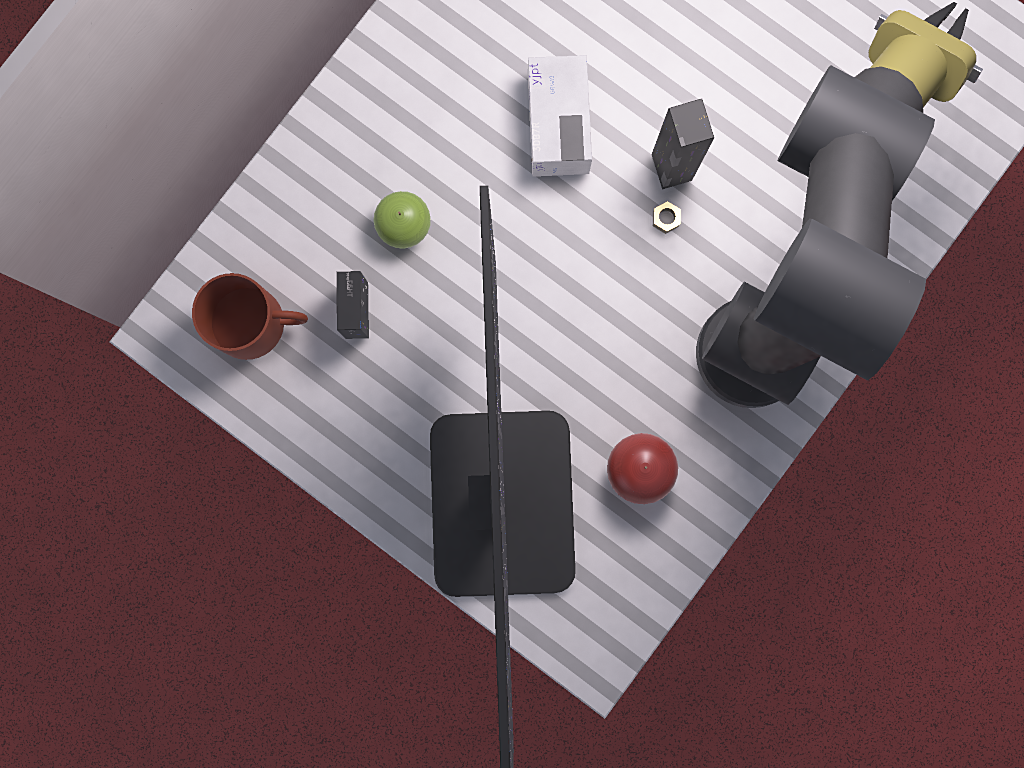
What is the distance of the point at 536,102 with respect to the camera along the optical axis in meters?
1.658

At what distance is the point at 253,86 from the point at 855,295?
1134 millimetres

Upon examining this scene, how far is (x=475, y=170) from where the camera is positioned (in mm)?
1724

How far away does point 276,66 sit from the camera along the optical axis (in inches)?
80.29

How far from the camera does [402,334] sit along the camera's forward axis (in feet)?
5.597

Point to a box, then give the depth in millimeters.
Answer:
(682, 143), 1520 millimeters

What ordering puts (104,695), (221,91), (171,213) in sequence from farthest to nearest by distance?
(104,695) > (171,213) > (221,91)

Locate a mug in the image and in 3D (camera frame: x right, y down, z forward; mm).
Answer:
(240, 316), at (-333, -83, 1705)

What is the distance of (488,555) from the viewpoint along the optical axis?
1.671 m

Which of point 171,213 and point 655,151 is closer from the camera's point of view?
point 655,151

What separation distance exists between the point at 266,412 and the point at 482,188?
584mm

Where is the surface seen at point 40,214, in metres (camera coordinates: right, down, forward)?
(-0.568, -0.204, 1.674)

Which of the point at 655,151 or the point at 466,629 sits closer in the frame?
the point at 655,151

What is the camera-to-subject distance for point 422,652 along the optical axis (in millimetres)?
2552

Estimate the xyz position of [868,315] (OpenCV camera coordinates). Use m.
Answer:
(0.298, -0.057, 1.161)

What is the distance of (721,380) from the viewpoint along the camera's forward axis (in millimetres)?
1663

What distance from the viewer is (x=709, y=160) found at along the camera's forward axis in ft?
5.653

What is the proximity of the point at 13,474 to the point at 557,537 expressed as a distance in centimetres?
134.2

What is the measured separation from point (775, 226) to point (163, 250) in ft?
3.130
